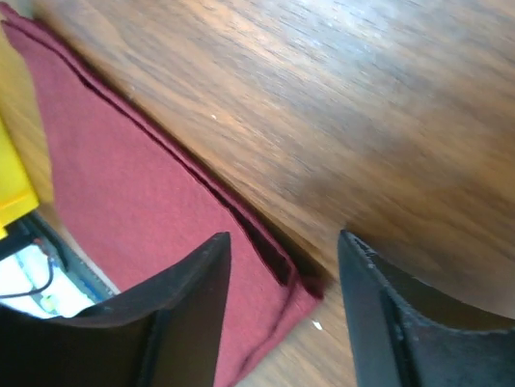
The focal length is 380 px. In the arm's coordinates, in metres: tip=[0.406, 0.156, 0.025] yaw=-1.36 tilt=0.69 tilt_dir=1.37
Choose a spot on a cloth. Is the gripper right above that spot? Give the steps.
Cloth: at (137, 202)
Where the gripper would land: (307, 218)
Offset right in the picture: about -0.144 m
Offset up in the picture: about -0.058 m, after correcting for the viewing angle (in raw pixels, the point is above the landing spot)
Picture right, in the arm's axes = (cos(yaw), sin(yaw)) = (cos(-1.36), sin(-1.36)) = (0.209, -0.978)
Picture up, in the arm's axes = (-sin(yaw), cos(yaw)) = (0.978, 0.209)
Move = offset right * picture right + offset up * picture up = -0.144 * (0.209, -0.978) + (-0.058) * (0.978, 0.209) = (-0.087, 0.129) m
New position = tip + move = (0.406, 0.156) + (-0.087, 0.129) = (0.319, 0.285) m
Distance to move = sqrt((-0.087)^2 + 0.129^2) = 0.156 m
Lined up (within 0.02 m)? 0.156 >= 0.02, so no
